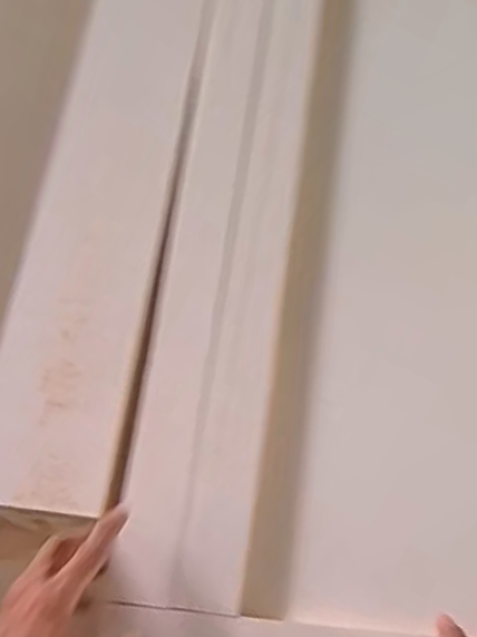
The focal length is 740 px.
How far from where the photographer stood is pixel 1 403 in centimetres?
61.9

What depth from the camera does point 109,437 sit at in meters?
0.599

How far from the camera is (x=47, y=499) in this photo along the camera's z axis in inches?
22.87

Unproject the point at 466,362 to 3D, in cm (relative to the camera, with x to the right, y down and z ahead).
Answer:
(20.8, 4.0, 66.8)

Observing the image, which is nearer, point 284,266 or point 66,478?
point 66,478

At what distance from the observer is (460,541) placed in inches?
23.25

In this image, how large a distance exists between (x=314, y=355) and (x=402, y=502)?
145 millimetres

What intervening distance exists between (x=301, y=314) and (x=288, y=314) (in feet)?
0.045

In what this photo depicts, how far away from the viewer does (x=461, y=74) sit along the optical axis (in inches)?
30.09

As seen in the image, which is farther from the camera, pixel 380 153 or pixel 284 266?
pixel 380 153

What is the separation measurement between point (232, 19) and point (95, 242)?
285 mm

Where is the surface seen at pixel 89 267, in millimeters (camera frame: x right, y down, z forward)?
(-134, -45, 678)

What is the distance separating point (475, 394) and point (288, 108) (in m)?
0.318

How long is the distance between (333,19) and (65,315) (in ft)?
1.299

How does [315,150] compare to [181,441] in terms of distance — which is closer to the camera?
[181,441]

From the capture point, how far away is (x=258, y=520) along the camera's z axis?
55.3 centimetres

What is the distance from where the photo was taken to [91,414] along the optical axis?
61.5cm

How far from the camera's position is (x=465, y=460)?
2.071ft

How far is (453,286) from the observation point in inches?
27.32

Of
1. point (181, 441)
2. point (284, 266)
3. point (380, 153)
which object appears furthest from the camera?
point (380, 153)

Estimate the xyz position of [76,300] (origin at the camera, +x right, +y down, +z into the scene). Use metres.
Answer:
(-0.144, -0.015, 0.663)

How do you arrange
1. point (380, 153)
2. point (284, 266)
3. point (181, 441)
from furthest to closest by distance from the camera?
point (380, 153), point (284, 266), point (181, 441)

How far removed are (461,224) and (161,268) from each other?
290mm
